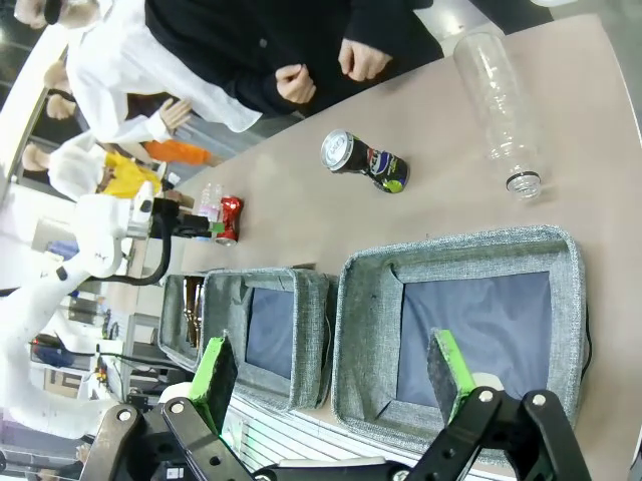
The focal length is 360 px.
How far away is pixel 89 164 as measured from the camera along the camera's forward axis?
212.7 cm

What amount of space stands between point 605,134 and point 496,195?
0.16 m

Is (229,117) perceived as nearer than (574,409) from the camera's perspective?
No

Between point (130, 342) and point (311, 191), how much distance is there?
2114 mm

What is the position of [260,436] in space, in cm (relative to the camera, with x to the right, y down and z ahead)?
(-16.1, 49.2, 85.8)

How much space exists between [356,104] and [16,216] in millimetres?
6272

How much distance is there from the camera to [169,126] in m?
1.07

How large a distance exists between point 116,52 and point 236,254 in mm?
709

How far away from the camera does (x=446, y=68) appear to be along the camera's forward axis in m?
0.51

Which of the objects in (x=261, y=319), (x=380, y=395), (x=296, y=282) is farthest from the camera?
(x=261, y=319)

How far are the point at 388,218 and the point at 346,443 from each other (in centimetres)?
45.8

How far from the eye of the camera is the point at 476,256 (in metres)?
0.40

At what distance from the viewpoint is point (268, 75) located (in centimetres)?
72.6

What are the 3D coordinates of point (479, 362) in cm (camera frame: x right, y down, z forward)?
(18.2, 13.1, 37.9)

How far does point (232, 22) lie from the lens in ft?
1.99

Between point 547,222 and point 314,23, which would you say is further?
point 314,23

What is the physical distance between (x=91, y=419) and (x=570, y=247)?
99.6 cm

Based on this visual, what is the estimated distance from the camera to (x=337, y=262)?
0.60 m

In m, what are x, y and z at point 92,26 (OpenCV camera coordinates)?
(-0.663, -0.643, 0.763)

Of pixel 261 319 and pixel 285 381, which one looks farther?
pixel 261 319

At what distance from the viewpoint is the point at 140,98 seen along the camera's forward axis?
109.2cm

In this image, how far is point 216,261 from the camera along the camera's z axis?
0.95m

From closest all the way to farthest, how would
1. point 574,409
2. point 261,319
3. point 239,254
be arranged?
1. point 574,409
2. point 261,319
3. point 239,254
